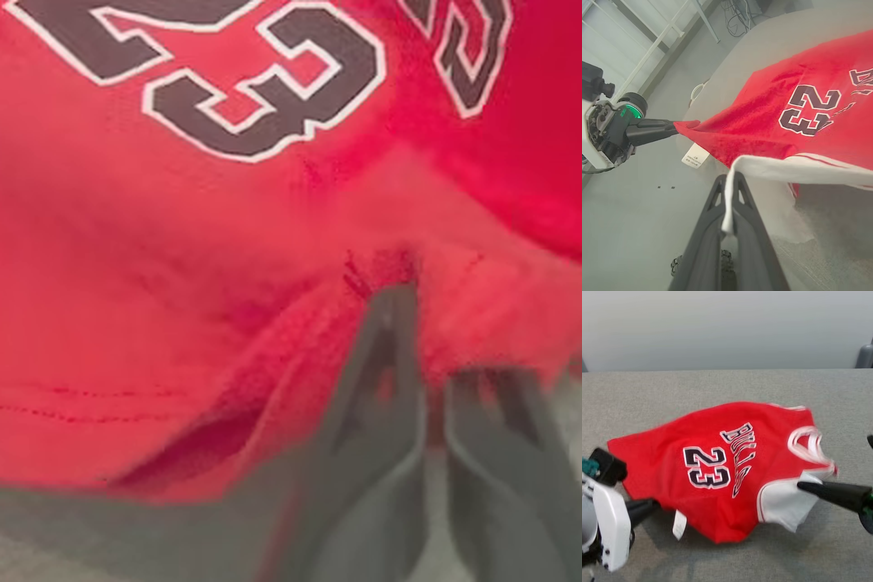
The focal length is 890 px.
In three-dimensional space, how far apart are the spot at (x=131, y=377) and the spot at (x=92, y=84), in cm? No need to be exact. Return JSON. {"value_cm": 9}
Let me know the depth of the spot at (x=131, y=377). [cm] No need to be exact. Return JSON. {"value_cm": 22}
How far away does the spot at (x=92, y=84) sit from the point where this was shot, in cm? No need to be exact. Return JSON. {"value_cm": 25}
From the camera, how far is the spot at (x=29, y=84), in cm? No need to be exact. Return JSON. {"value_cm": 24}
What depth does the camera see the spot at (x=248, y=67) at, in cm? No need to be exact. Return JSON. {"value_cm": 25}
